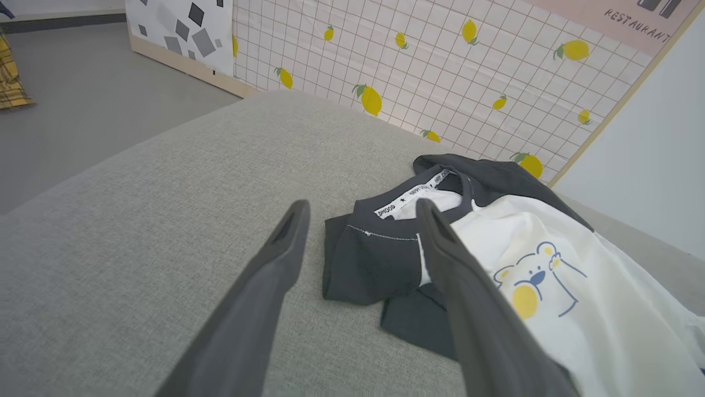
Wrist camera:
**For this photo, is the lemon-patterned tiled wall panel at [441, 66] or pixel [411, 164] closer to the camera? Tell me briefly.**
Pixel [411, 164], by the look of it.

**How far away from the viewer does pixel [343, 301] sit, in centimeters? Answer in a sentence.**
Pixel [343, 301] sits about 18.3 cm away.

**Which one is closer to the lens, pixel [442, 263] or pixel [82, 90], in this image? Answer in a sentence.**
That's pixel [442, 263].

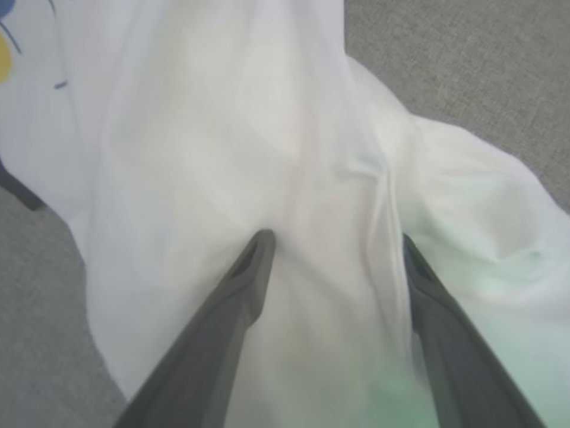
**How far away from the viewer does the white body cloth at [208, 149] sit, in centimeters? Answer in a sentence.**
The white body cloth at [208, 149] sits about 11.0 cm away.

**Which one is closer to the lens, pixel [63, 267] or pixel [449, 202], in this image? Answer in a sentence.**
That's pixel [449, 202].

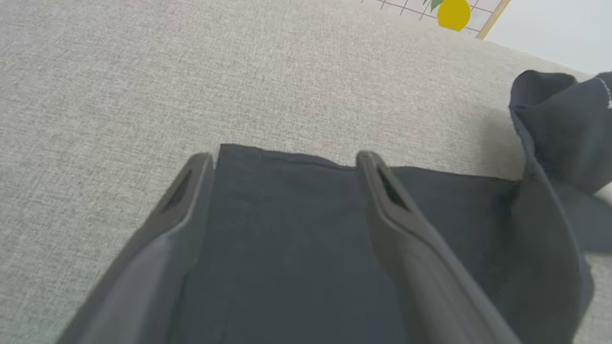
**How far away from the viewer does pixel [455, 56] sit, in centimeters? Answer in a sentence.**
Pixel [455, 56] sits about 30.6 cm away.

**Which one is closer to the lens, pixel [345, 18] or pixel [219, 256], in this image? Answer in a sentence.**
That's pixel [219, 256].

